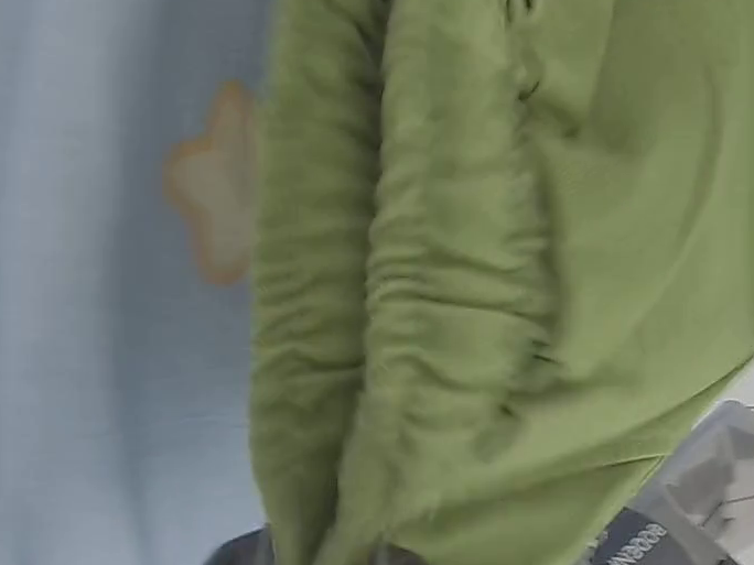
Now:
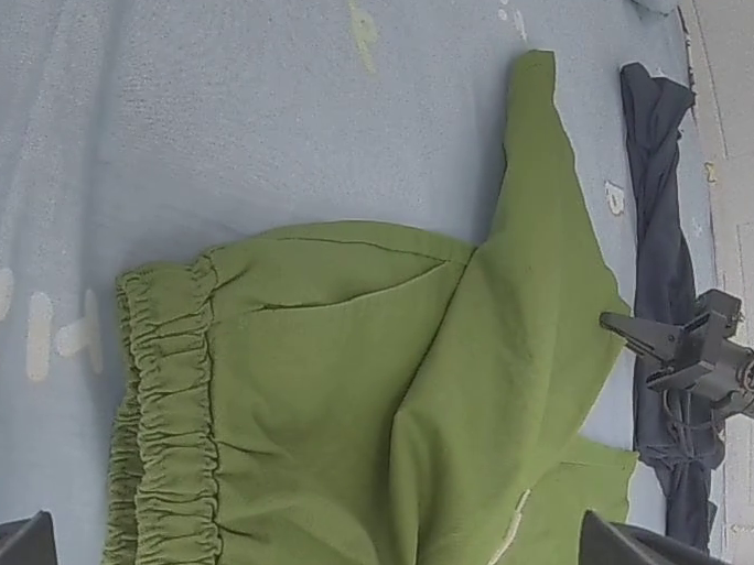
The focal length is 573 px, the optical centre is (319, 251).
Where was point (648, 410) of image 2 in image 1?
out of view
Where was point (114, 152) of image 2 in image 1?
out of view
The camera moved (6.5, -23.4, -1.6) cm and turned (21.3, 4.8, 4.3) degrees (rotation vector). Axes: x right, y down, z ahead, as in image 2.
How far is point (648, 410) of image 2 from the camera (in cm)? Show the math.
Match in image 1: out of view, so can't triangulate
Depth ≈ 50.7 cm
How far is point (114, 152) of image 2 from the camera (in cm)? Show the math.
Match in image 1: out of view, so can't triangulate
Depth ≈ 19.3 cm
